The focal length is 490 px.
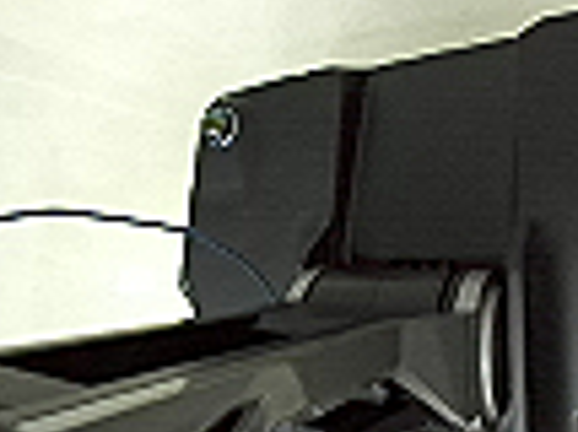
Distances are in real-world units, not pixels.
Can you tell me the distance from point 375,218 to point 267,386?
13.31 inches

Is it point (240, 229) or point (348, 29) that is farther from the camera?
point (348, 29)

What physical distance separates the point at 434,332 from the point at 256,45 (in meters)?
0.810

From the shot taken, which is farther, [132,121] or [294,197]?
[132,121]

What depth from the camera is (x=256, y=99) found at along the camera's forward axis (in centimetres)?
62.3

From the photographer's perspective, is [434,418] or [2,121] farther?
[2,121]

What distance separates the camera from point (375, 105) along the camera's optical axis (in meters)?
0.565

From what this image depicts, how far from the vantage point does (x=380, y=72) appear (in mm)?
573

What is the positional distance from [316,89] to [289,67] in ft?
1.274

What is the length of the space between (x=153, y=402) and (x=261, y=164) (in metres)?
0.445

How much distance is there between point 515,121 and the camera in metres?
0.410

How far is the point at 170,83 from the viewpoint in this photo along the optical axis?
113.4 centimetres

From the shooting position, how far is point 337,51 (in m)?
0.875

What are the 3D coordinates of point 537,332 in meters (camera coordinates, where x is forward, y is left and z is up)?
(0.370, -0.199, -0.094)

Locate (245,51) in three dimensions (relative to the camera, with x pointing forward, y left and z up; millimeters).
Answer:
(1003, 84, 335)

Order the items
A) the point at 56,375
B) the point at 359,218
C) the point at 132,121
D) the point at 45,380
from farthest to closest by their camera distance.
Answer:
the point at 132,121, the point at 359,218, the point at 56,375, the point at 45,380

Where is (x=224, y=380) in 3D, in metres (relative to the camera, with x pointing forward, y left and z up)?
(0.195, 0.024, -0.064)

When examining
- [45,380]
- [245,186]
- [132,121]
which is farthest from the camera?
[132,121]

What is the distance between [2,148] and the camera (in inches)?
61.40

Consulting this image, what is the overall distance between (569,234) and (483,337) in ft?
0.390

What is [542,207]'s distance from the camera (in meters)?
0.386

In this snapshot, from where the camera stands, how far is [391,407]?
1.025ft

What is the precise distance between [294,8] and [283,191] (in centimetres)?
52.2
